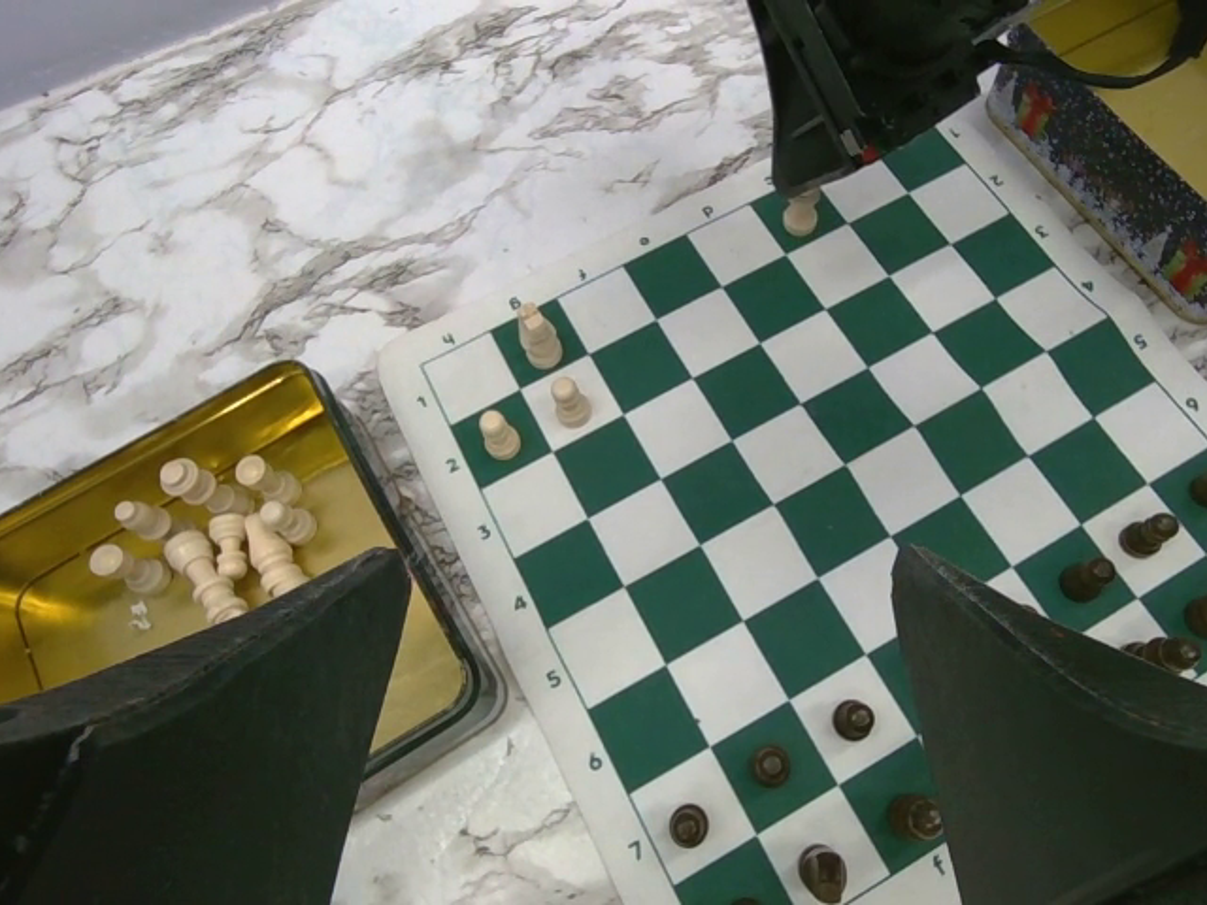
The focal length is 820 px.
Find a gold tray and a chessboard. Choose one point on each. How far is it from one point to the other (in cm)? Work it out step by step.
Gold tray: pixel (31, 623), depth: about 35.7 cm
Chessboard: pixel (876, 385), depth: about 38.2 cm
Difference across the image: about 39.3 cm
Depth difference = 38.2 - 35.7 = 2.5 cm
Distance = sqrt(difference across the image^2 + depth difference^2) = sqrt(39.3^2 + 2.5^2) = 39.4 cm
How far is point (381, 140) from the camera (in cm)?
45.6
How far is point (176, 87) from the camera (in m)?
0.48
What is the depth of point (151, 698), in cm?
8.0
